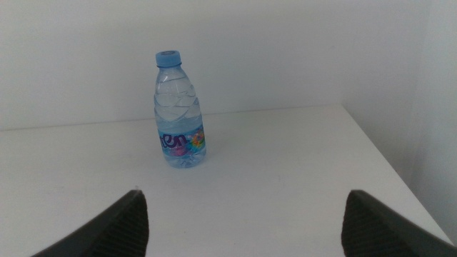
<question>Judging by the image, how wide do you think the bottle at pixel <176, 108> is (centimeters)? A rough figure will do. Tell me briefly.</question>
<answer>To grasp the bottle at pixel <176, 108>, the gripper must open about 6 centimeters.</answer>
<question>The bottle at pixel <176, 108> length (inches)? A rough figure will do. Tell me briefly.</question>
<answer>The real-world length of the bottle at pixel <176, 108> comes to approximately 7 inches.</answer>
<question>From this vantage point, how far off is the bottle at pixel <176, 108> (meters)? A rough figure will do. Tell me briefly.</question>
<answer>From the lens, the bottle at pixel <176, 108> is about 0.44 meters away.</answer>
